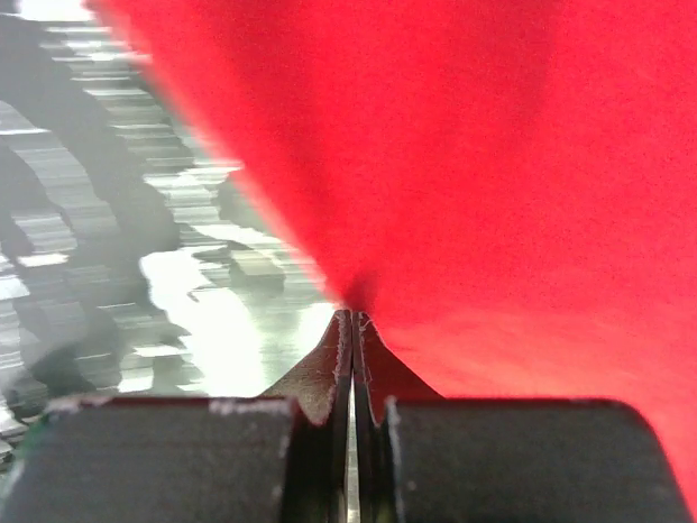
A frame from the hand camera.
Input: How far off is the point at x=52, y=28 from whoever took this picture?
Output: The depth is 11.9 cm.
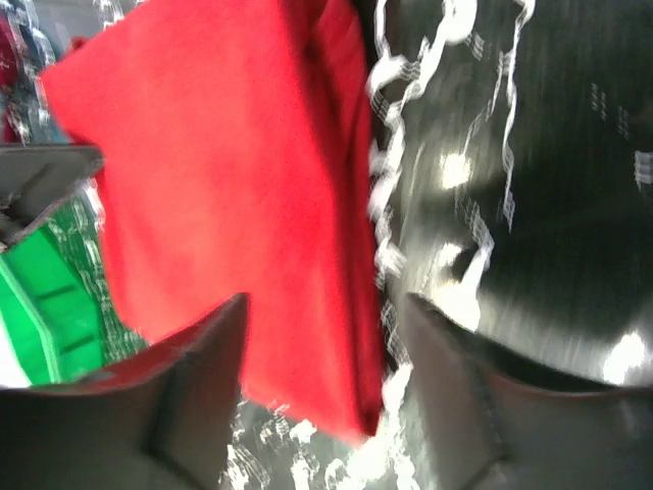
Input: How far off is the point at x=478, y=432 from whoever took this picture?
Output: The depth is 7.8 cm.
